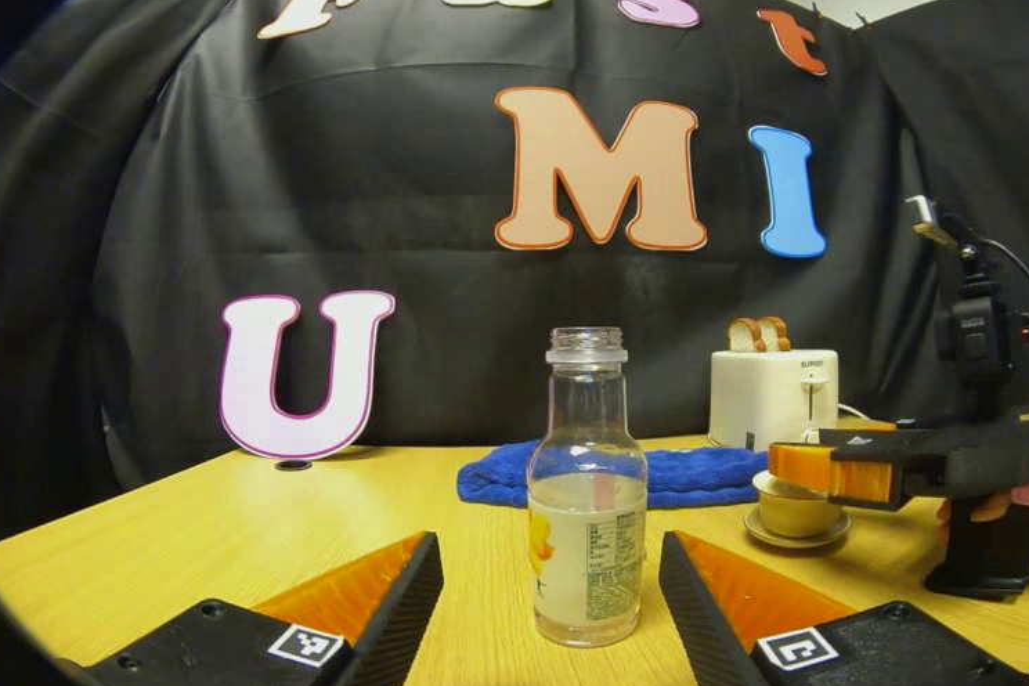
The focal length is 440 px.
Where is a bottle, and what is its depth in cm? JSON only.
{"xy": [585, 468], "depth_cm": 18.1}
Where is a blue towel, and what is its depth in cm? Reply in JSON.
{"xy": [701, 475], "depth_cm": 40.0}
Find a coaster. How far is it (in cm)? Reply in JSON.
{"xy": [762, 534], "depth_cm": 28.4}
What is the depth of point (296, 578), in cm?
23.4
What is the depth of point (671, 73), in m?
0.676
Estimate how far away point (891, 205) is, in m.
0.714
